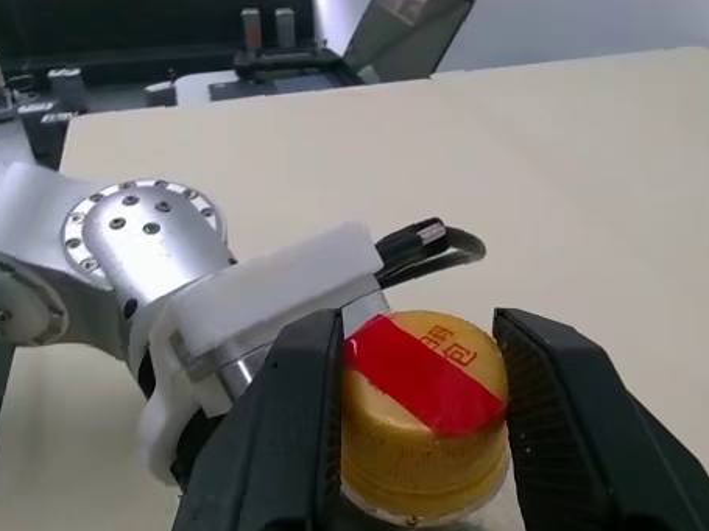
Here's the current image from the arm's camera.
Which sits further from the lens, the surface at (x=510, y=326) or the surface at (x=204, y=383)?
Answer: The surface at (x=204, y=383)
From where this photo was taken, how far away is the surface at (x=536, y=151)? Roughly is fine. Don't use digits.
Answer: Five hundred twenty-six millimetres
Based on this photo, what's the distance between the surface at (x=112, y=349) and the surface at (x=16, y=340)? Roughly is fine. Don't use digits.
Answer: Thirty-eight millimetres
